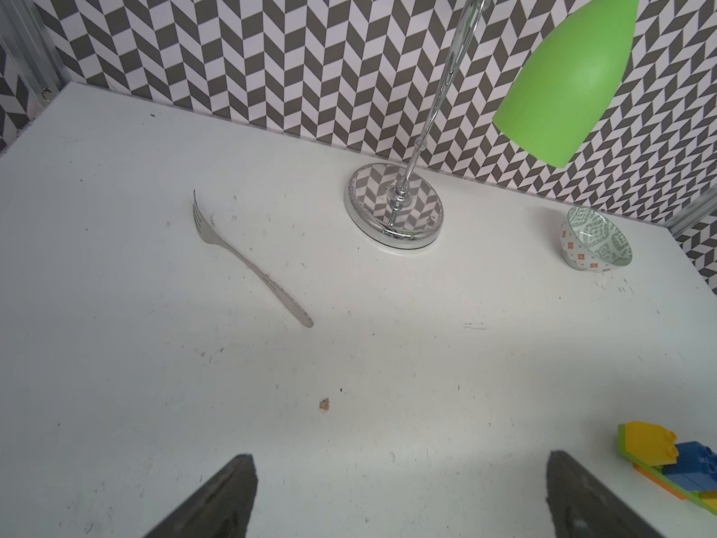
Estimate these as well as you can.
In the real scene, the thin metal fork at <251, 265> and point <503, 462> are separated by 312 mm, point to point.
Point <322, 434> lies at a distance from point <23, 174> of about 382 mm.
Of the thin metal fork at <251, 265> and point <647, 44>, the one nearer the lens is the thin metal fork at <251, 265>.
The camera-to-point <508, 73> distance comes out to 419 mm.
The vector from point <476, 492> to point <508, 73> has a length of 485 mm.
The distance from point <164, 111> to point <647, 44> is 654 mm.
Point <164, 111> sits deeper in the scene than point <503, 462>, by 167 mm.
